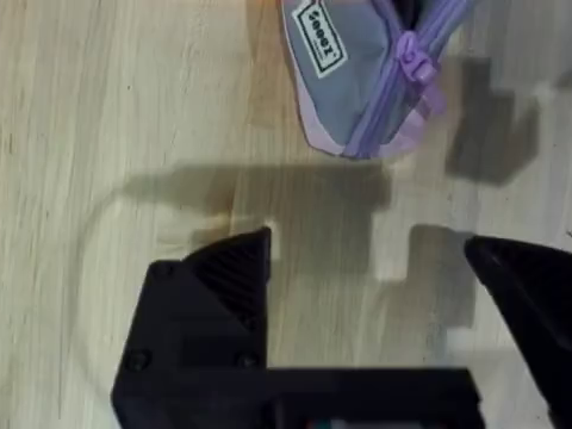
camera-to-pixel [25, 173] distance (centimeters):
27.3
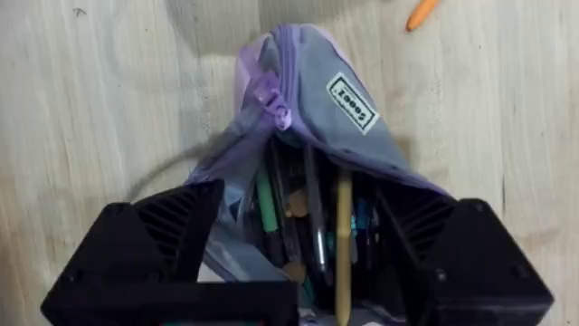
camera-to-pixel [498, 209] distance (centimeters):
27.0
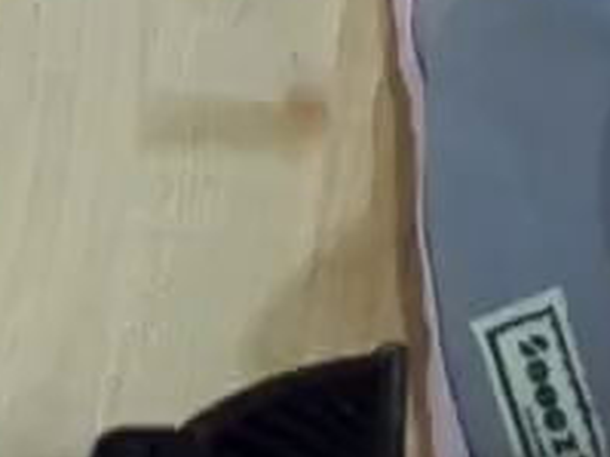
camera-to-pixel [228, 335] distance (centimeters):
26.9
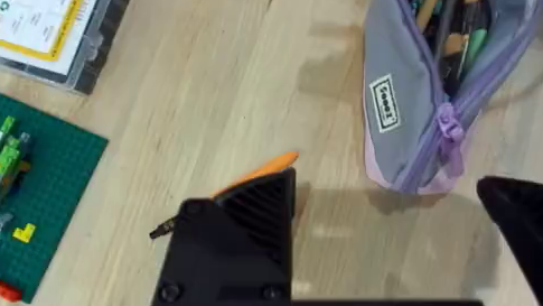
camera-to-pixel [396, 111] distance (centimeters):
28.8
